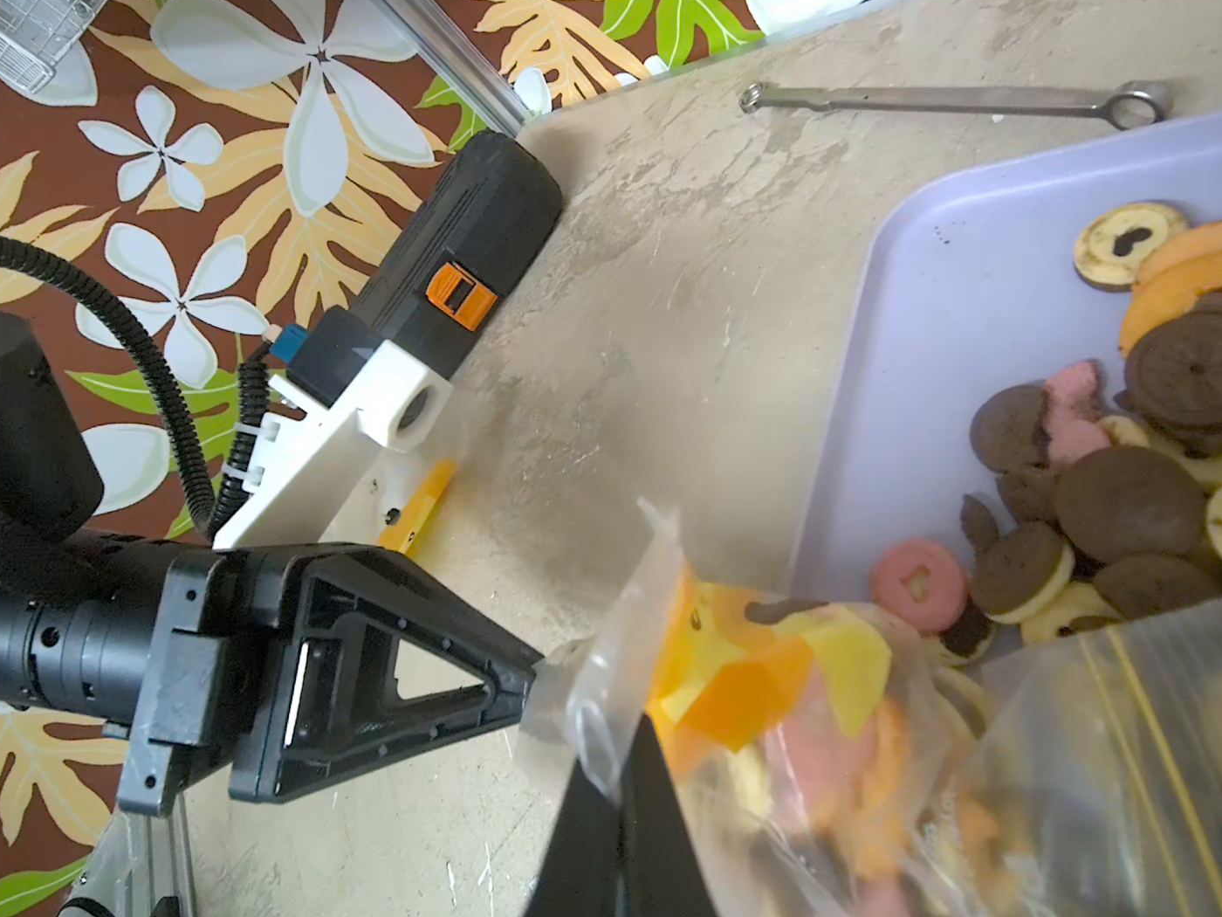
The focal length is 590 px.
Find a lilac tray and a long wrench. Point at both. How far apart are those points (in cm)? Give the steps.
Lilac tray: pixel (980, 314), depth ≈ 23.4 cm
Long wrench: pixel (1132, 106), depth ≈ 22.4 cm
Gap in the image plane ≈ 8.9 cm
Depth gap = 23.4 - 22.4 = 1.0 cm
Straight-line distance = √(gap in the image plane² + depth gap²) = √(8.9² + 1.0²) = 9.0 cm
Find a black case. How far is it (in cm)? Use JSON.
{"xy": [486, 220], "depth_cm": 47.9}
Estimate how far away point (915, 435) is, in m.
0.231
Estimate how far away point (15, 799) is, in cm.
54.2
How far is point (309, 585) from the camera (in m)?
0.177
